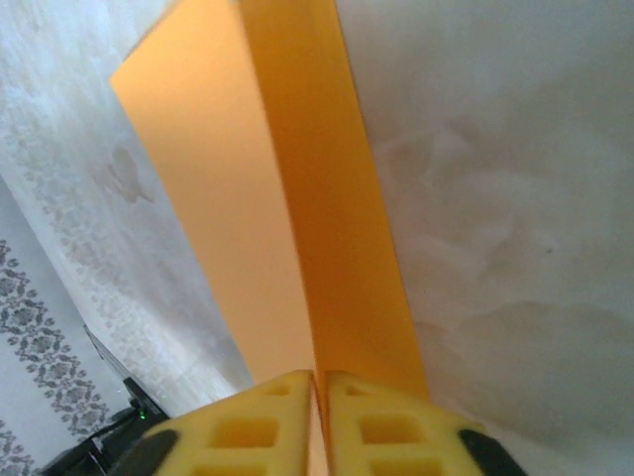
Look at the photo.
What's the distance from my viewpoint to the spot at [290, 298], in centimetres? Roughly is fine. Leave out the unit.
12
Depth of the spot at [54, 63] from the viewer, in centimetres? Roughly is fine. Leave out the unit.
18
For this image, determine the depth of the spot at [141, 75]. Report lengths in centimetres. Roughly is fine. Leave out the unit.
12
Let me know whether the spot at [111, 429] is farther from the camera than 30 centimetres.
yes
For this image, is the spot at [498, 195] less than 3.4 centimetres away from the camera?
no
